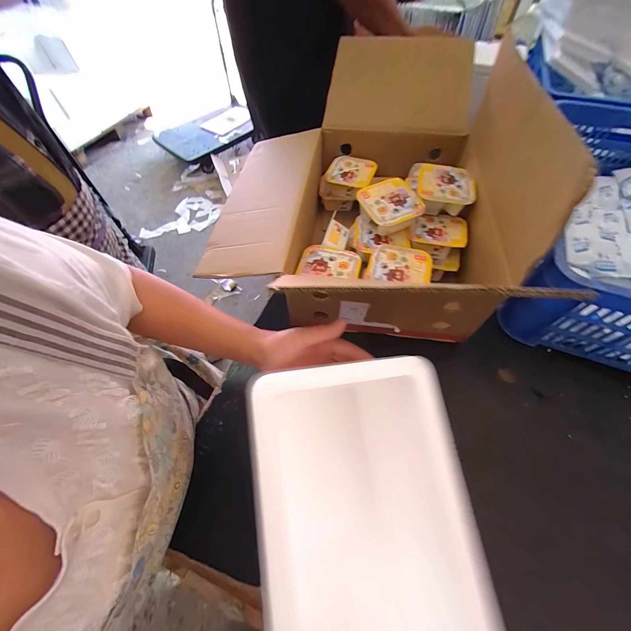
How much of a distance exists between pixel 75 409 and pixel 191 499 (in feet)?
1.096

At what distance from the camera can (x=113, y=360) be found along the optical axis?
0.216 metres

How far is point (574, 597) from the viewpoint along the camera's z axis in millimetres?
348

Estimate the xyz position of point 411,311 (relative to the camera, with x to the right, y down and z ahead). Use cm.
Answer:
(16.1, -0.7, 46.9)

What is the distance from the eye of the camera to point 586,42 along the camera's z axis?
777mm

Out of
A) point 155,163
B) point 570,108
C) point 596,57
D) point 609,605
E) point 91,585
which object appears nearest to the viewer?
point 91,585

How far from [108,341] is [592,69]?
1362 millimetres

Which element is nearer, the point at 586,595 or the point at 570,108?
the point at 586,595

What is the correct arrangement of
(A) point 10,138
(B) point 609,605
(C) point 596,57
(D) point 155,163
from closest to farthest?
(B) point 609,605 < (A) point 10,138 < (C) point 596,57 < (D) point 155,163

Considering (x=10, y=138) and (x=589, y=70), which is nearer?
(x=10, y=138)

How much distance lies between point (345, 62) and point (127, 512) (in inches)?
31.35

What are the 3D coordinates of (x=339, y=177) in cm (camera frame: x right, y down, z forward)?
(5.7, -32.3, 65.2)

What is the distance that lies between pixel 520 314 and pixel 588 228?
233mm

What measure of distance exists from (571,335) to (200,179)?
2359mm

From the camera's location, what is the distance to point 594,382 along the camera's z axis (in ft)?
1.563

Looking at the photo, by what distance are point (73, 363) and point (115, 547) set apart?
15.2cm

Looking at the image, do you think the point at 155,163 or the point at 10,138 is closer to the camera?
the point at 10,138

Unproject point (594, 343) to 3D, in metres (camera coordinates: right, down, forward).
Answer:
(0.474, 0.047, 0.474)

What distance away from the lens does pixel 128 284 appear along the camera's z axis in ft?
1.043

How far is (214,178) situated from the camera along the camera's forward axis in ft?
6.951

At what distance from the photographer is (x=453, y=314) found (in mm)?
463

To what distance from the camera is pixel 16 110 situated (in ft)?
1.510

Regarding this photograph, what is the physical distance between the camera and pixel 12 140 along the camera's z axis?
43.9cm
